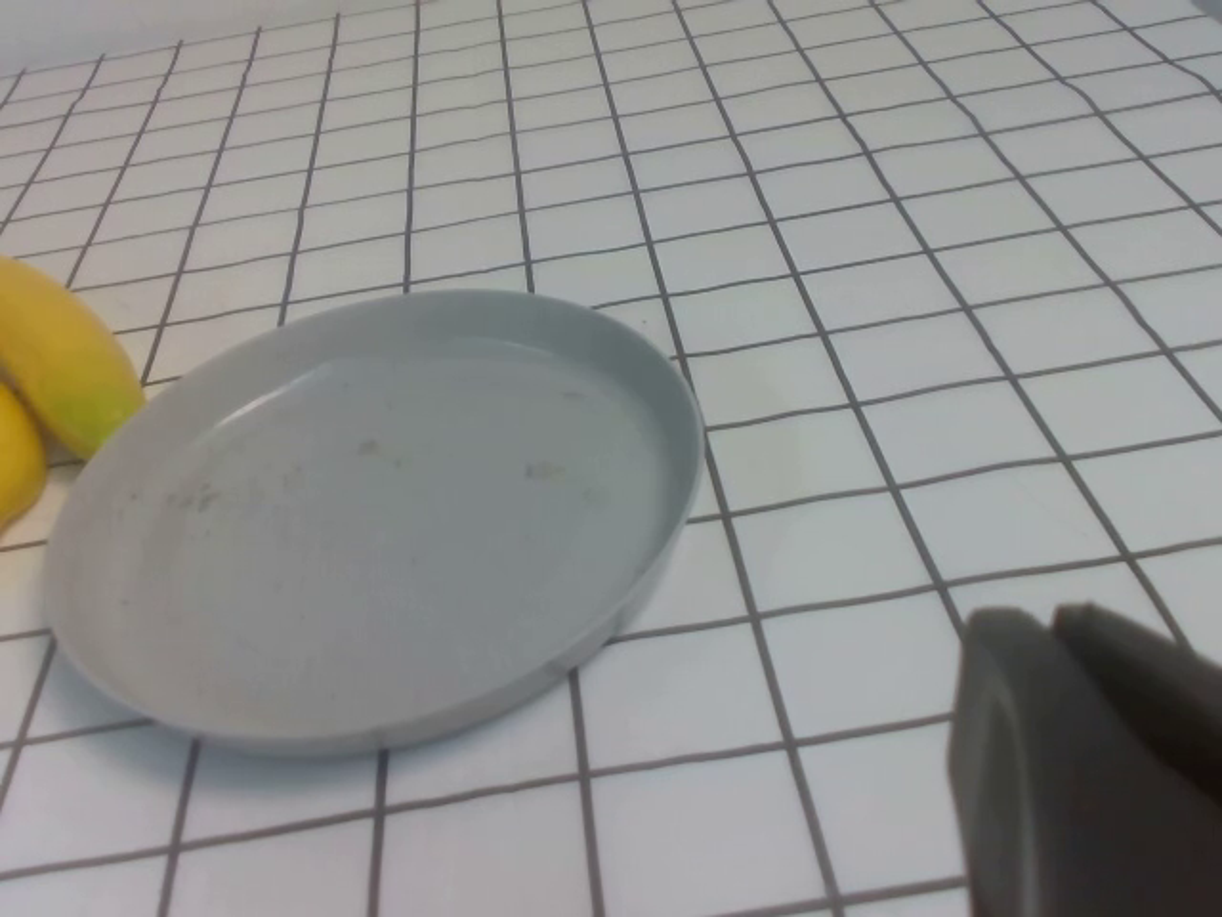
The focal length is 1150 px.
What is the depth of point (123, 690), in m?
0.302
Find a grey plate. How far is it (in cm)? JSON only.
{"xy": [405, 505], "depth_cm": 35.1}
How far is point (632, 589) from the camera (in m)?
0.293
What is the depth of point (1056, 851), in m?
0.080
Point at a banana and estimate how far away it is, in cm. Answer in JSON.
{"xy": [73, 373], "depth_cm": 38.5}
